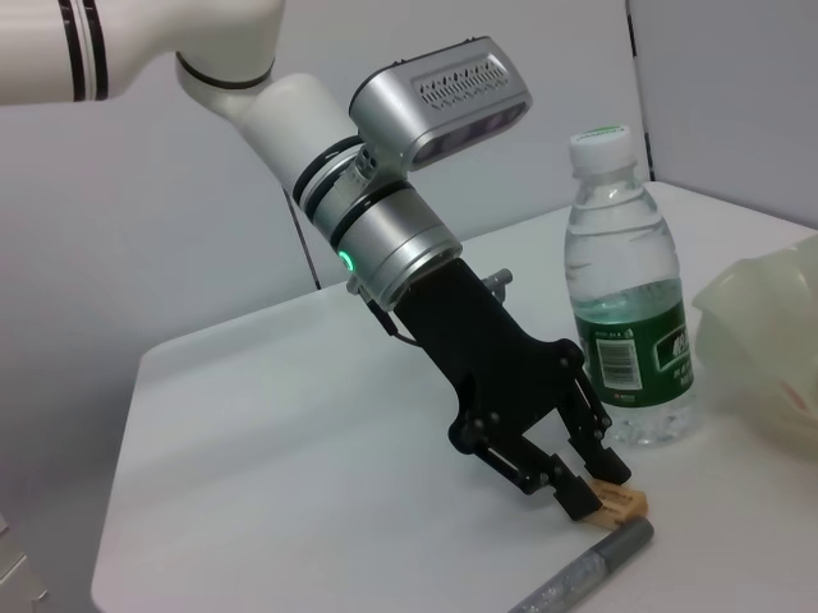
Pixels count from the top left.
Query: If the bottle located at [623, 280] were dragged vertically to the bottom of the photo, would the bottom-right quarter contain it? Format: JSON
Result: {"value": "yes"}
Query: Which side of the bottle located at [623, 280] do I nudge, left or right, so it ends up closer to the middle of the image? Format: JSON
Result: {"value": "right"}
